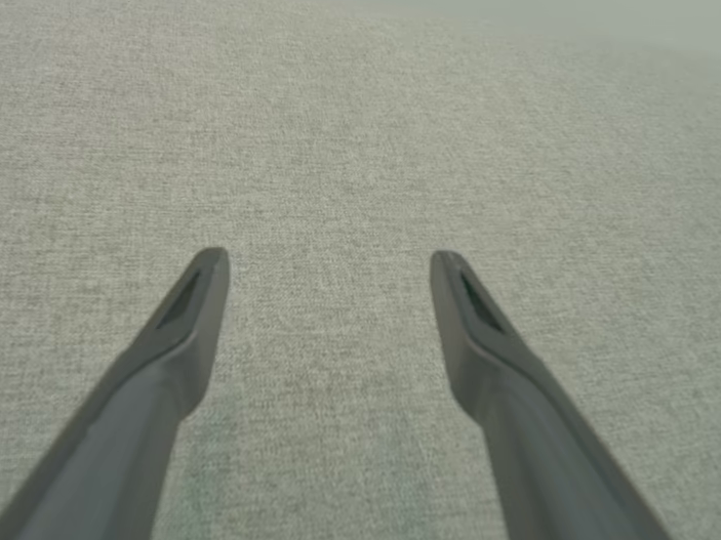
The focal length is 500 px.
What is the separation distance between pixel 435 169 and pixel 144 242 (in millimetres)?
124

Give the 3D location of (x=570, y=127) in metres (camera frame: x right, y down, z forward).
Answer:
(0.113, -0.077, 0.275)

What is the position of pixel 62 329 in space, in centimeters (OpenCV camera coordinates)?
(-8.2, 1.7, 13.2)

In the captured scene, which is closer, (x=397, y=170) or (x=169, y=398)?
(x=169, y=398)

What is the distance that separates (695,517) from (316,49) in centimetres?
25.6

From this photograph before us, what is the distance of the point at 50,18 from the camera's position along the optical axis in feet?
0.75

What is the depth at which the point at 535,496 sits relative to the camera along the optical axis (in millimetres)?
67

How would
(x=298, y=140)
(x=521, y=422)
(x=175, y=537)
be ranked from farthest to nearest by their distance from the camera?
(x=298, y=140)
(x=175, y=537)
(x=521, y=422)

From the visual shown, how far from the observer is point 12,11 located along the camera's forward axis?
227 millimetres

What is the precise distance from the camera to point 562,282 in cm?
19.4

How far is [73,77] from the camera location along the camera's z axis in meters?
0.20

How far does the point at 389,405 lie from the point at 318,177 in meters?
0.09

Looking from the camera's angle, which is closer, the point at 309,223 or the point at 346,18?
the point at 309,223

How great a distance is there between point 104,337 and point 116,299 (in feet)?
0.04

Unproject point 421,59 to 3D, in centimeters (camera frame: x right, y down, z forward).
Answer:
(3.6, -12.4, 29.2)

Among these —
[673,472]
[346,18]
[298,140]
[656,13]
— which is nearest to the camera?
[673,472]

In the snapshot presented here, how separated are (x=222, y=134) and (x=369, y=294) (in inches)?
3.66

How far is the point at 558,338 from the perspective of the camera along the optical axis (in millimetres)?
177

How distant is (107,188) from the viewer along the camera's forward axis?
16.6cm

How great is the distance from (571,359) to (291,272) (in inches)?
3.82

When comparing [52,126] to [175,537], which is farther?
[52,126]

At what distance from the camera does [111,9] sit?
25.1 centimetres

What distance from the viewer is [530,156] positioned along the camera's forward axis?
0.24 meters
